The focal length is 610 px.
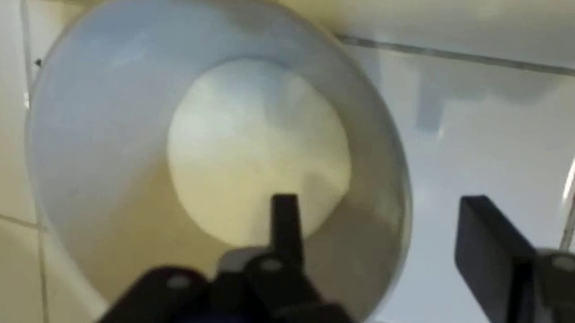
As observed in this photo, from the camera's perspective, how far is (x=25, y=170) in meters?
0.290

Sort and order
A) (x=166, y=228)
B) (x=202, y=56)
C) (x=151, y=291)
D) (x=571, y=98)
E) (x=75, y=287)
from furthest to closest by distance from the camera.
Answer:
(x=75, y=287)
(x=166, y=228)
(x=202, y=56)
(x=571, y=98)
(x=151, y=291)

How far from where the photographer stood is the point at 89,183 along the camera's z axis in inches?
8.73

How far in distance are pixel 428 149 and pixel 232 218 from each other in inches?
3.27

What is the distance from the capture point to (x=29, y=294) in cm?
31.8

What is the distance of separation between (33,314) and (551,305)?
0.942 feet

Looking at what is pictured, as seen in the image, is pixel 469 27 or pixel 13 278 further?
pixel 13 278

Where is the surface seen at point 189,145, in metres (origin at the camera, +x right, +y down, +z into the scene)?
(-0.039, -0.007, 0.244)

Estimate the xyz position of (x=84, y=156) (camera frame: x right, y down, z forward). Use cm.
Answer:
(-7.3, -0.2, 21.8)

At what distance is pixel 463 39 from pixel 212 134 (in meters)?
0.099

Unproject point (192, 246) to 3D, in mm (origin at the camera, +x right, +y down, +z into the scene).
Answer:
(-38, 34, 246)

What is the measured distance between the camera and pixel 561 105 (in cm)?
20.2

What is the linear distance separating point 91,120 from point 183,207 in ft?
0.191

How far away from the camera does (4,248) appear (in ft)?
1.022

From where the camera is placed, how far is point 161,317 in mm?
106

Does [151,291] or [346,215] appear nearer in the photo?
[151,291]

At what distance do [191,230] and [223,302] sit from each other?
0.134m

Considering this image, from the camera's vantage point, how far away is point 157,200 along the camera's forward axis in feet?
0.807

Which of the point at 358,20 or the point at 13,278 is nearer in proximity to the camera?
the point at 358,20

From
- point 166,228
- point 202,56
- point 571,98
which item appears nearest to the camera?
point 571,98

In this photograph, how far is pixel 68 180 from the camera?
0.704ft

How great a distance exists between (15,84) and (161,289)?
19.5cm

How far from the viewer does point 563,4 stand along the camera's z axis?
0.192 meters
